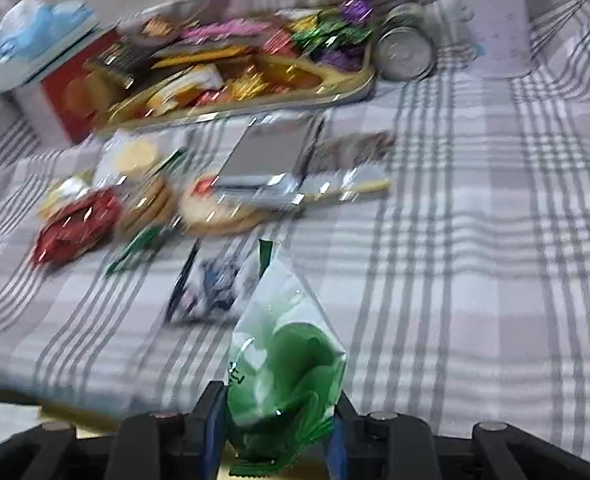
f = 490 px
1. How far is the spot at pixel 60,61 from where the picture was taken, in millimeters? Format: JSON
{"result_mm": 509}
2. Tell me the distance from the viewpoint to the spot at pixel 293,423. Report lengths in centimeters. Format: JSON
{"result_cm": 13}
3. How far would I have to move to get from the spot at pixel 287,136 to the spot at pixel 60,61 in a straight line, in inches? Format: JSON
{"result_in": 13}
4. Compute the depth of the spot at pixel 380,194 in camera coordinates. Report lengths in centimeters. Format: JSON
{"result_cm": 33}
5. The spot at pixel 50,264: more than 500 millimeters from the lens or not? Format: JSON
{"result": false}
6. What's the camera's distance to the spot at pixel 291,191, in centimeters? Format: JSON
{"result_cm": 32}
